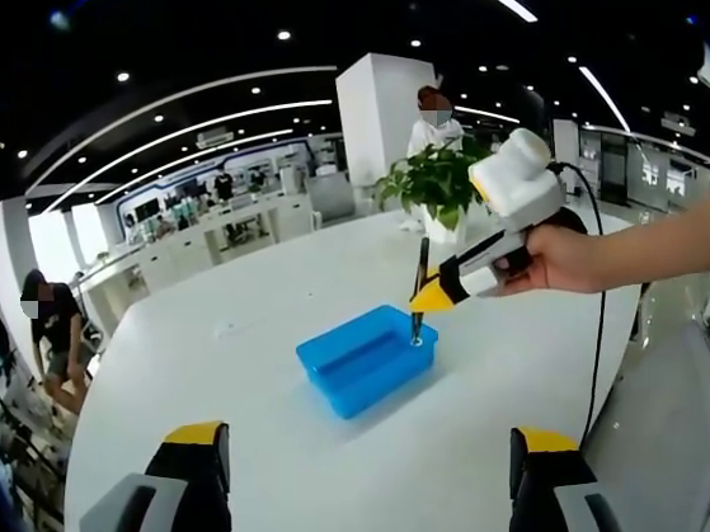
Q: Need to know the nearer one: point <221, 177> or point <352, 451>.
A: Point <352, 451>, by the look of it.
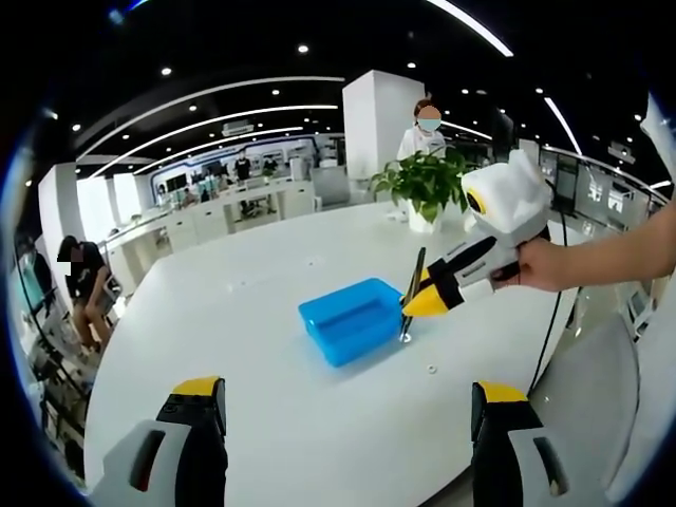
Q: Need to know the nearer one: point <356, 278> or point <425, 203>.
A: Point <356, 278>, by the look of it.
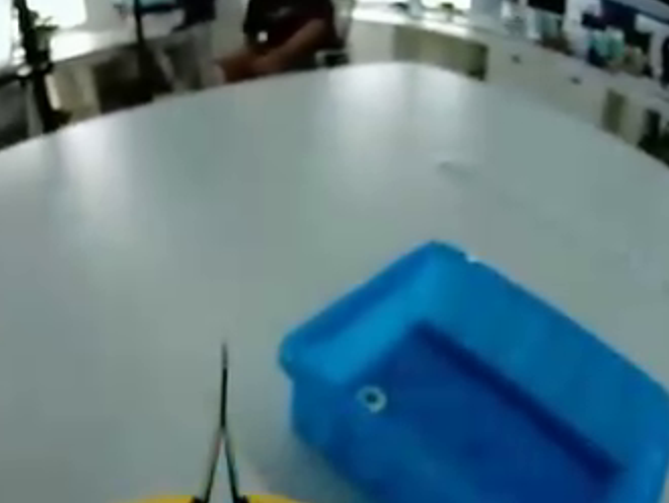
Q: Need to know the nearer one: point <78, 232> or point <25, 327>.
A: Point <25, 327>, by the look of it.
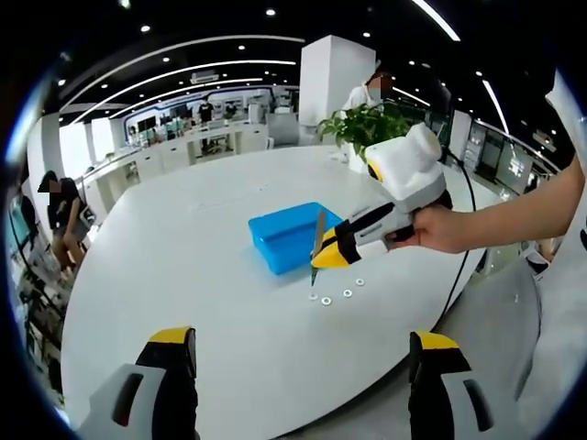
Q: Need to know the nearer one: point <458, 336> or point <441, 218>.
A: Point <441, 218>, by the look of it.
